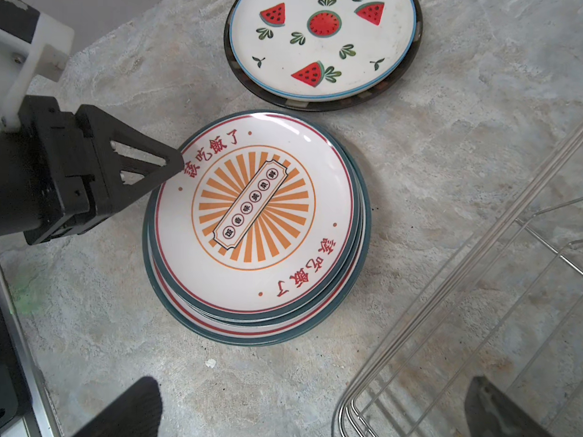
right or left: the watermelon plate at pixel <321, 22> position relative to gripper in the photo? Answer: Right.
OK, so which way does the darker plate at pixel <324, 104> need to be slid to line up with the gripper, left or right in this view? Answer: Left.
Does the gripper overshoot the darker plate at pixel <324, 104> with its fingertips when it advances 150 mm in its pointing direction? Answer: No.
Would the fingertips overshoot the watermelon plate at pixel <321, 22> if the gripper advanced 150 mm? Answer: No.
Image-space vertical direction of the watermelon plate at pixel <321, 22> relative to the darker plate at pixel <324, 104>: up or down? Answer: Up.
